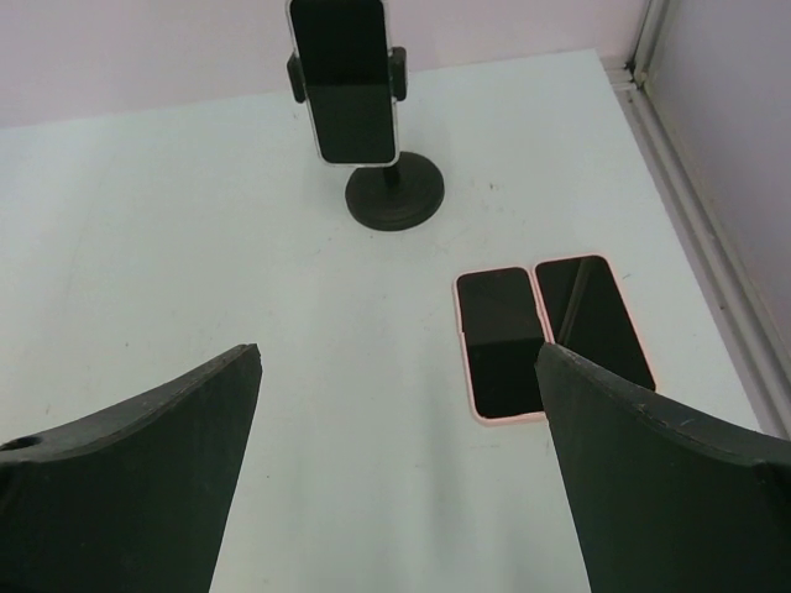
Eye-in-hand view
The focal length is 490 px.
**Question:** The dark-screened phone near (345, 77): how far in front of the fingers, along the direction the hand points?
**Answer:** That'd be 29 centimeters.

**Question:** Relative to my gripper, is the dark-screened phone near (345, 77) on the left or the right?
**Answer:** My answer: left.

